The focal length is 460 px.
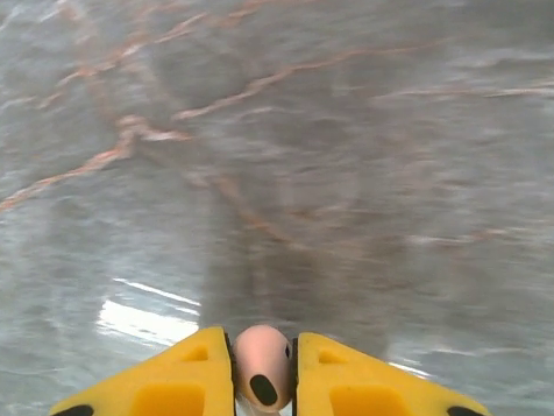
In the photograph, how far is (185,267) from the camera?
0.342 feet

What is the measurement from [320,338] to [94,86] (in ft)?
0.231

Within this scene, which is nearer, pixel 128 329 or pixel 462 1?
pixel 462 1

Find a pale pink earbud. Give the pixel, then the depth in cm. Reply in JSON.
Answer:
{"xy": [263, 364], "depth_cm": 8.9}

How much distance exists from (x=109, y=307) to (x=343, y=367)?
60 millimetres

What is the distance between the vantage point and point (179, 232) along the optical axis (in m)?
0.102

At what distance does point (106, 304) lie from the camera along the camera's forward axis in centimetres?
10.8

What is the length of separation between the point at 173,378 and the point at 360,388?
0.029m

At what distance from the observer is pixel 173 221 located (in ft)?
0.334

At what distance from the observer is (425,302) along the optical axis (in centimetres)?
10.1

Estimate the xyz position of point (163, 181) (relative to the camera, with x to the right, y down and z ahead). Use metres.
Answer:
(-0.025, -0.006, 0.100)

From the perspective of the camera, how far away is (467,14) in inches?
3.43

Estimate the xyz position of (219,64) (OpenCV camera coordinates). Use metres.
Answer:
(-0.012, -0.030, 0.093)

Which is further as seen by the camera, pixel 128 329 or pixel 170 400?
pixel 128 329

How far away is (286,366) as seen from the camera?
0.300 ft

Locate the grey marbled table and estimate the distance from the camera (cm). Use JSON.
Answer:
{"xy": [276, 84], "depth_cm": 9.3}

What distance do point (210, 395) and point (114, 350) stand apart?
0.052 m

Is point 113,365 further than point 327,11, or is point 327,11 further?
point 113,365

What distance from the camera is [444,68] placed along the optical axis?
9.0 cm
